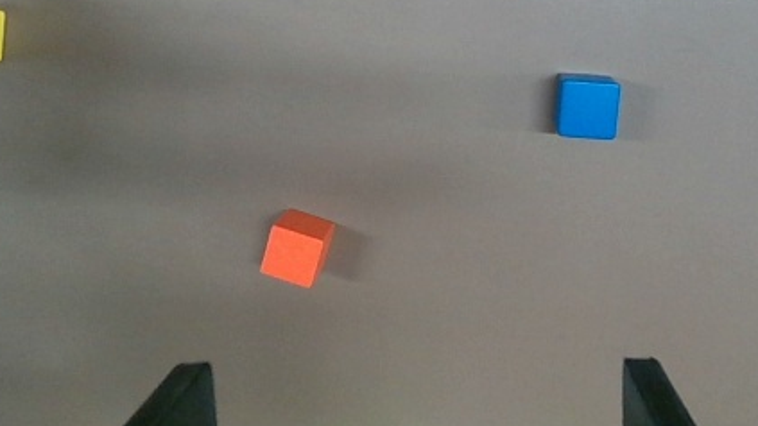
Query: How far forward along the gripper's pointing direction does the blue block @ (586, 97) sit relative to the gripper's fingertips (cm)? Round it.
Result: 43cm in the pointing direction.
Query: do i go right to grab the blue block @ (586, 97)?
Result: yes
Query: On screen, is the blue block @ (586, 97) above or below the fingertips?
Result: The blue block @ (586, 97) appears above the fingertips in the camera image.
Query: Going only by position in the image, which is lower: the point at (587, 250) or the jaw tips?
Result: In the image, the jaw tips appear lower than the point at (587, 250).
